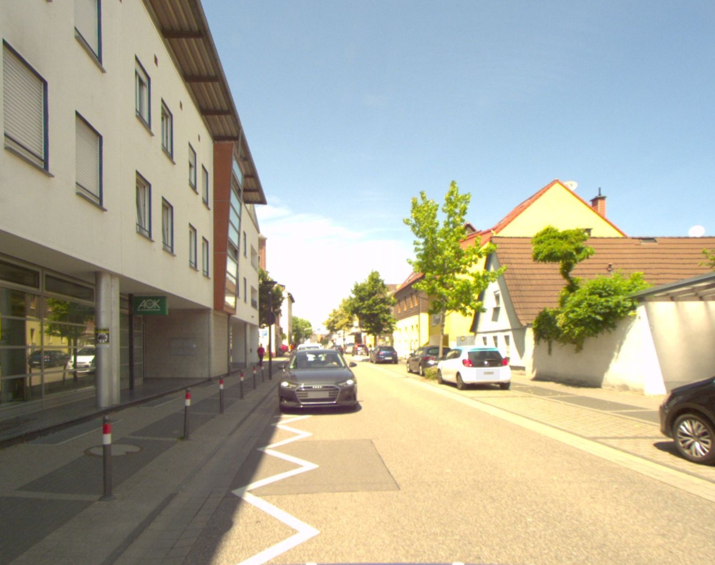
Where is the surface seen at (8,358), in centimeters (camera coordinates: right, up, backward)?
(-715, -152, -807)

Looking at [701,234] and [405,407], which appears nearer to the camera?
[405,407]

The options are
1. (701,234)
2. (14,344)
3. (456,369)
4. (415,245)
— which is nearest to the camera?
(14,344)

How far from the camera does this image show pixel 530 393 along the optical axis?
48.0 feet

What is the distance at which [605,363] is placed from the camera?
14261mm

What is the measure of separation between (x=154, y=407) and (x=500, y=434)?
8.07 metres

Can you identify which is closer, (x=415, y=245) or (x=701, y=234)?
(x=415, y=245)

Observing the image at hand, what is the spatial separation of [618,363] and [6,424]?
611 inches

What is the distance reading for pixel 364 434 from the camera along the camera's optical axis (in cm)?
780

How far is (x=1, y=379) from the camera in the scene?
7.90 m

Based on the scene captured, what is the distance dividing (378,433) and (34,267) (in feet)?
22.8

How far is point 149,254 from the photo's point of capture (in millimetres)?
10750

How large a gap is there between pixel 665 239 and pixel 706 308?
1278 centimetres

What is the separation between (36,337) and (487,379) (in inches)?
491

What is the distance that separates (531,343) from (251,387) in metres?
11.8

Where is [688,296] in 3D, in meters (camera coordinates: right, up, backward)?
(8.66, -0.48, -12.55)

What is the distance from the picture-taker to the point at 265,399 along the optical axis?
12672 mm

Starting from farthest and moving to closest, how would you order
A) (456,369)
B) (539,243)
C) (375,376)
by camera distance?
(375,376) → (539,243) → (456,369)

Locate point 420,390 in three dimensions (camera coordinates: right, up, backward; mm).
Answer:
(2240, -3944, -15652)

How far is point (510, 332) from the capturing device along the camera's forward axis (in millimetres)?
21310

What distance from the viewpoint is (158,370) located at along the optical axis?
16579 millimetres

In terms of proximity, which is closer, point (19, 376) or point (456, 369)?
point (19, 376)

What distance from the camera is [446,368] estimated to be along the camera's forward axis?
51.9 ft
